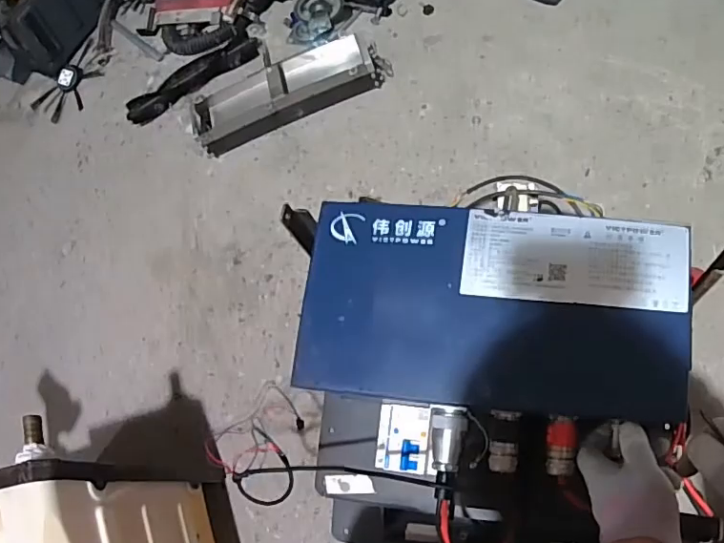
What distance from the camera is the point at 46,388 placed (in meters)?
1.045

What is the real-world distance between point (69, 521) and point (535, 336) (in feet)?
1.680

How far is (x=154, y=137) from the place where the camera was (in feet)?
3.797

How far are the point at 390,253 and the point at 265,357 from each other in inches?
17.75

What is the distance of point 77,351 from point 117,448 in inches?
8.53

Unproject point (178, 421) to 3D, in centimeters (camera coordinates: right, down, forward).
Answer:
(-32.2, 24.4, 94.4)

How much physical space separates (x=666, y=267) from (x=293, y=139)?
0.732 metres

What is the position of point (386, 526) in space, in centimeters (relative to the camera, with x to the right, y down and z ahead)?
(1.9, 30.8, 67.0)

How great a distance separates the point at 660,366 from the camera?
0.447 m

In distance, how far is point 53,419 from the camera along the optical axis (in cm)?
102.4

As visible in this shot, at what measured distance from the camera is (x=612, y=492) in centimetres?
39.5

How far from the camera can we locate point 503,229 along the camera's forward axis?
1.666 feet

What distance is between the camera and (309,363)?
0.520 m

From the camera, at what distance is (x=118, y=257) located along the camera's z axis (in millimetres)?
1084

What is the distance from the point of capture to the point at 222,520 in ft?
2.822

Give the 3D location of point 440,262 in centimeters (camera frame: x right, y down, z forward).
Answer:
(6.9, -0.8, 51.5)
